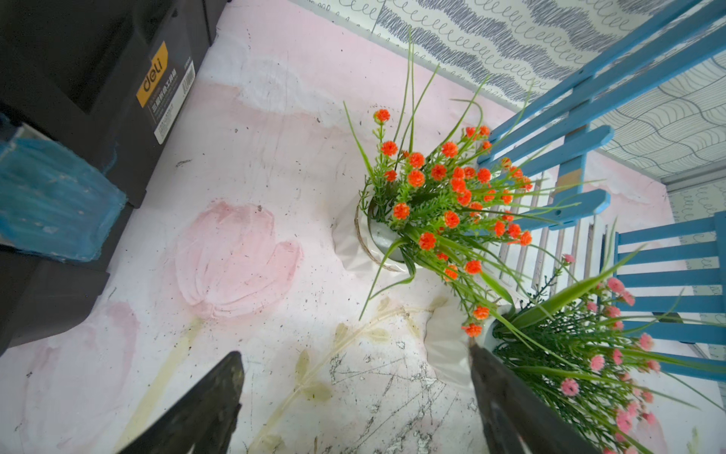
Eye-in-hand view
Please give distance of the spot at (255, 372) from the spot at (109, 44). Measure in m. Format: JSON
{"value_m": 0.24}
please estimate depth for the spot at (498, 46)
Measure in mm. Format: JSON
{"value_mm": 399}
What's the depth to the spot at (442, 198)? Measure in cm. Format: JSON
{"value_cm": 16}
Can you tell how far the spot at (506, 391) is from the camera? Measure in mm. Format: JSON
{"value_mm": 76}
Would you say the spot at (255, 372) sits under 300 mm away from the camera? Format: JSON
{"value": true}
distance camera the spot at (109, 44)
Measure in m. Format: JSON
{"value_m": 0.15}
